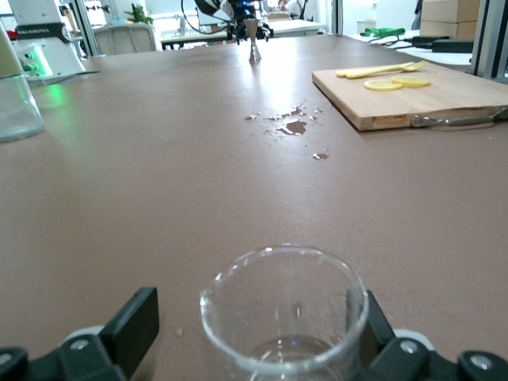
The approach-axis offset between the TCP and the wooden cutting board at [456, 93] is 299 millimetres.
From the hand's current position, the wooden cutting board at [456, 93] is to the right.
